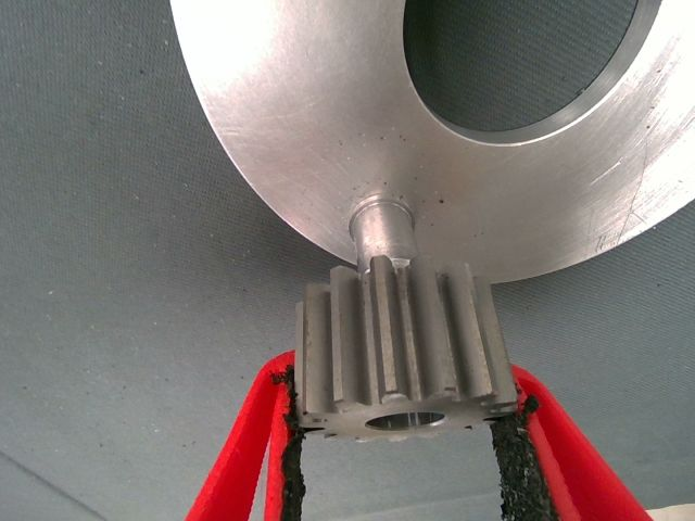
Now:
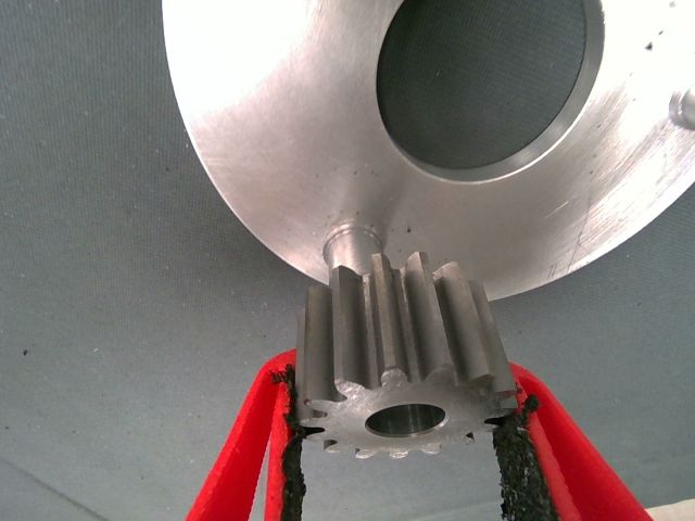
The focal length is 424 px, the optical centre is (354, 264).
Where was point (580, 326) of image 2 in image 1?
[594, 306]
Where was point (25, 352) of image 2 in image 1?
out of view
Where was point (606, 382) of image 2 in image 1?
[612, 371]
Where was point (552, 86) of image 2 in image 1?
[603, 28]
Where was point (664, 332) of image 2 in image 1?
[678, 321]
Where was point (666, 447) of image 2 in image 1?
[662, 447]
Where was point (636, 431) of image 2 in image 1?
[635, 427]
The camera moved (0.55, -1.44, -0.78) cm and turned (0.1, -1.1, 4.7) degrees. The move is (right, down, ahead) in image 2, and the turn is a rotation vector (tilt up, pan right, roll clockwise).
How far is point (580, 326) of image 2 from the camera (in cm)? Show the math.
Match in image 1: (594, 306)
Lens distortion: small
Corrected for the turn = (594, 306) rotated by (-0.1, 1.1, -4.7) degrees = (608, 287)
Parallax in y = 287 − 326 = -39 px
Pixels from centre = 287 − 264 = 23 px
Depth = (focal length × move down − pixels from centre × move ahead) / parallax = (424 × (-1.44) − 23 × (-0.78)) / (-39) = (-610.56 − (-17.94)) / (-39) = -592.62 / (-39) = 15.2 cm
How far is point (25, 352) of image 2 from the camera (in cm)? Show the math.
Match in image 1: out of view, so can't triangulate
Depth by eye ≈ 13.8 cm
